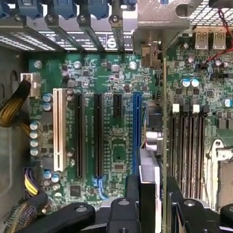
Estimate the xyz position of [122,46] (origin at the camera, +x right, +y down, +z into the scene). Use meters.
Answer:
(0.005, -0.065, 0.238)

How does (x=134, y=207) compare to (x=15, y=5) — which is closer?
(x=134, y=207)

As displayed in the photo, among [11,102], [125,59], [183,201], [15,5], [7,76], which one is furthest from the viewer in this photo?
[125,59]

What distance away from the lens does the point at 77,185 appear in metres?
0.28

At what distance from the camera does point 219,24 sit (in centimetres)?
22.2

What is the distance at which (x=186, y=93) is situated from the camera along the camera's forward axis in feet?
0.89

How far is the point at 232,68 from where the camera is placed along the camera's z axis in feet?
0.87

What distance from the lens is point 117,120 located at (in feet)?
0.91

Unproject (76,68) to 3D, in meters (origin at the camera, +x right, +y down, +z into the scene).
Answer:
(-0.041, -0.051, 0.272)

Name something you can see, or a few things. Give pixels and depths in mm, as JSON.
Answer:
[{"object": "slot covers", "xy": [61, 31], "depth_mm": 177}, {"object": "gpu", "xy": [148, 172], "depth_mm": 139}, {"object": "motherboard", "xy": [118, 145], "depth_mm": 278}]

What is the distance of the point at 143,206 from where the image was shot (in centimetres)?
13.0

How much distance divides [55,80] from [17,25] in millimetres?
113

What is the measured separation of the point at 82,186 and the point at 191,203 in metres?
0.19

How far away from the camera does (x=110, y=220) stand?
95 millimetres

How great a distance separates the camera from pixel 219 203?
27.7 cm

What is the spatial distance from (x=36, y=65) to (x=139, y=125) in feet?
0.41

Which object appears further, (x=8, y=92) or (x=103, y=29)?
(x=8, y=92)

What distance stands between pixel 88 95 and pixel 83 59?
38 millimetres
